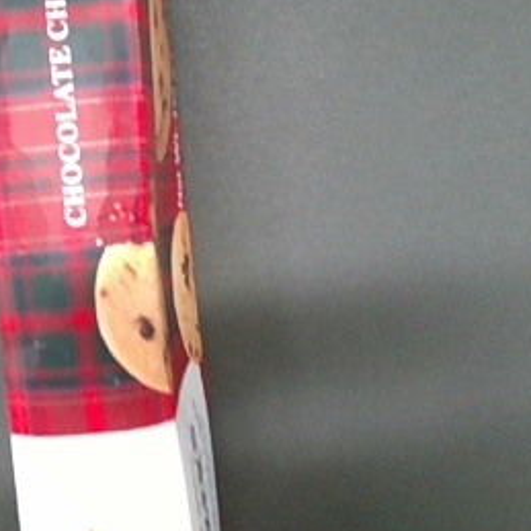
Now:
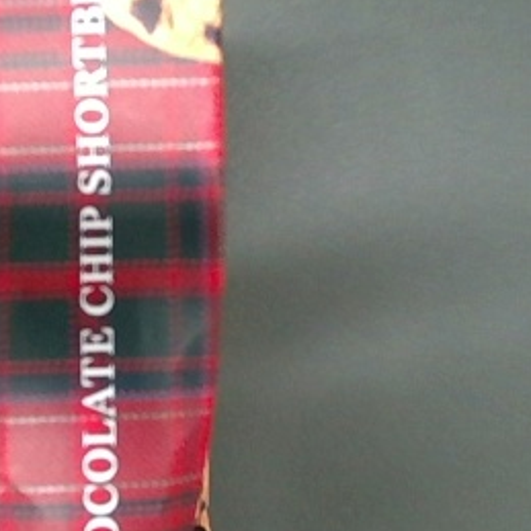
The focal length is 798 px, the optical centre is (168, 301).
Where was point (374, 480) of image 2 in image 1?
[447, 273]
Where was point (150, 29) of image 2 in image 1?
moved
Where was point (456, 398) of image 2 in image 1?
[528, 199]
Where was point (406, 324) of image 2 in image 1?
[486, 126]
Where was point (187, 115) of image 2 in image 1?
moved
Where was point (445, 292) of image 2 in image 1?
[525, 97]
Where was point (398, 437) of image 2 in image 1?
[472, 234]
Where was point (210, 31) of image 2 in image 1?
moved
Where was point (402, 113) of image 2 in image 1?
out of view
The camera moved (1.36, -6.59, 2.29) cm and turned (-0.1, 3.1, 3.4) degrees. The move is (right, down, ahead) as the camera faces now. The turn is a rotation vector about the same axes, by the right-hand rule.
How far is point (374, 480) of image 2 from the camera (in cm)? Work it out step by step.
Match in image 1: (447, 273)
Lens distortion: small
Without the rotation = (447, 273) rotated by (0.1, -3.1, -3.4) degrees = (397, 257)
Disparity in y = 257 − 480 = -223 px
Pixels from centre = 257 − 301 = -44 px
Depth = (focal length × move down − pixels from centre × move ahead) ÷ disparity = (798 × (-6.59) − (-44) × 2.29) ÷ (-223) = (-5258.82 − (-100.76)) ÷ (-223) = -5158.06 ÷ (-223) = 23.1 cm
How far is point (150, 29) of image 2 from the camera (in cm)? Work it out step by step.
Match in image 1: it moved, so can't triangulate
Depth ≈ 9.4 cm
